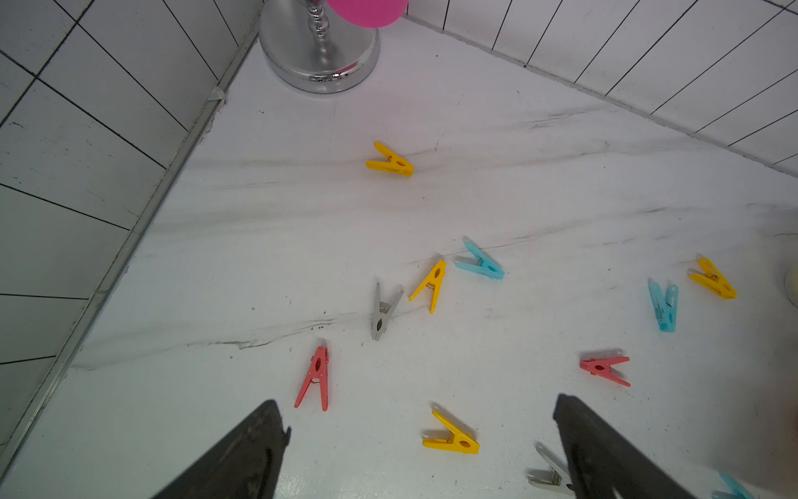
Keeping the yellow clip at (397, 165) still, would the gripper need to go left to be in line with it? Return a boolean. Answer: True
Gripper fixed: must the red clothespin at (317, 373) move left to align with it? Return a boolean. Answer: False
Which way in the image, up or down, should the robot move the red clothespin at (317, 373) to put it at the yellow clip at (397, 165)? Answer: up
